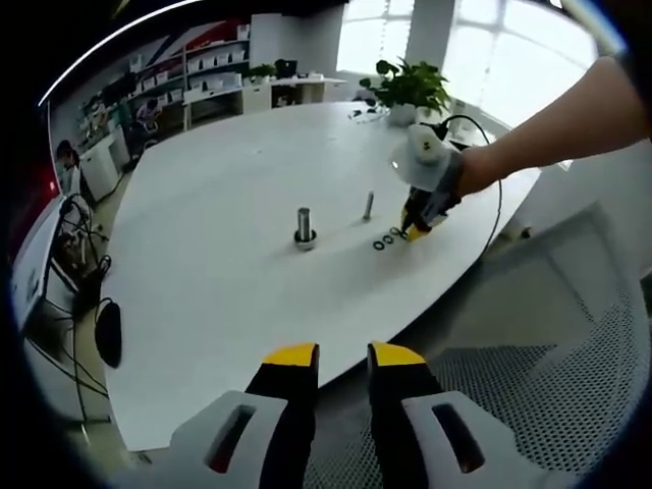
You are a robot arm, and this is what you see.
The distance from the camera to the spot at pixel (x=196, y=347) is 21.4 cm.
The estimated depth of the spot at pixel (x=319, y=112) from the camera is 93.6 cm.
The segment joining the spot at pixel (x=319, y=112) and the spot at pixel (x=479, y=138) has a length of 109.3 cm.
The image puts the spot at pixel (x=295, y=156) at a depth of 55.7 cm.
Along the camera's viewing axis, the spot at pixel (x=500, y=160) is 20.1 cm out.
From the lens, the spot at pixel (x=479, y=138) is about 112.1 cm away.
The spot at pixel (x=294, y=360) sits 8.9 cm from the camera.
